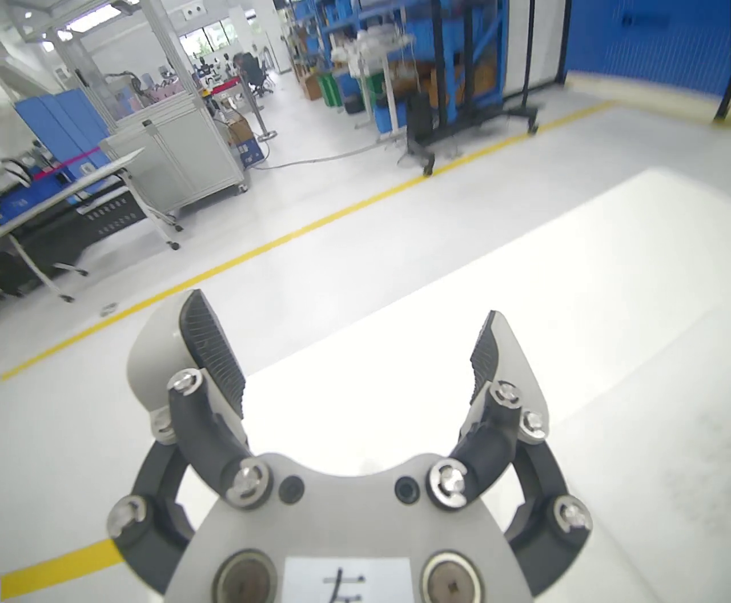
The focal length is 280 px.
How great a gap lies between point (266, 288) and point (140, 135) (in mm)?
1983

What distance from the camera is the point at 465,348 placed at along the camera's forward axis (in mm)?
344

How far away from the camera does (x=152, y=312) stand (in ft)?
5.820

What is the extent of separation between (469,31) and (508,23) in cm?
80.1

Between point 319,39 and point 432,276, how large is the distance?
5743 millimetres

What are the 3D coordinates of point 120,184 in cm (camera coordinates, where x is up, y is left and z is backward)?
(93.1, 188.5, -207.4)

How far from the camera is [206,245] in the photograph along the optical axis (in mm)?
2204

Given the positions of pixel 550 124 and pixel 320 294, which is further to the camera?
pixel 550 124

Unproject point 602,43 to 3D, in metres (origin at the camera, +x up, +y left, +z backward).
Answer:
(2.277, -2.177, -2.081)

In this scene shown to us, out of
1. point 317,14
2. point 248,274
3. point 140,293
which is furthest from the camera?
point 317,14

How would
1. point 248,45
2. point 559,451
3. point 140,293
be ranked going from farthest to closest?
point 248,45
point 140,293
point 559,451

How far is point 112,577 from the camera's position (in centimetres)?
80.1

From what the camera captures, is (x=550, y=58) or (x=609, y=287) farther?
(x=550, y=58)

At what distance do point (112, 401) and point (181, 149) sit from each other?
7.257 ft

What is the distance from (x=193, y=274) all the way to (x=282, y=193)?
1.083m

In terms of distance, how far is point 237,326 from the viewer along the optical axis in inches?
58.45

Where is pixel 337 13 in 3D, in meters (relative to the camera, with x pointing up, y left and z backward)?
(4.164, 0.269, -3.692)

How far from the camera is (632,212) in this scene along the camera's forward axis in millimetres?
421

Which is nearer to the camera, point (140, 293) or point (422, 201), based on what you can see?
point (422, 201)

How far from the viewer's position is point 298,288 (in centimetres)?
156.8

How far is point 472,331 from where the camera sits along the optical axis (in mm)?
358

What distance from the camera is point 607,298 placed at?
0.340 m

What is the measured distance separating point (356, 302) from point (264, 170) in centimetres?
245.3
